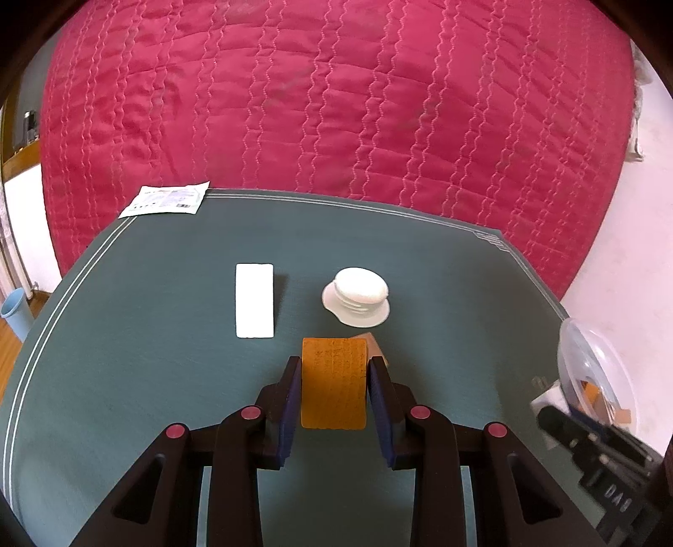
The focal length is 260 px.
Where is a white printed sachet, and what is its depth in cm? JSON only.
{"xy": [167, 199], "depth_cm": 34.1}
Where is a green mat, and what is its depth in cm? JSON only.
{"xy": [147, 378], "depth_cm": 15.0}
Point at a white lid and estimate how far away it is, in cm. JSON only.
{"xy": [356, 295], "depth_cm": 23.0}
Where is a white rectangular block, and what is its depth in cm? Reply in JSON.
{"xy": [254, 299], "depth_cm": 19.8}
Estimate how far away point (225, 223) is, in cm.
32.5
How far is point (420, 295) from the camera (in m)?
0.29
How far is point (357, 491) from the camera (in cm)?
12.8
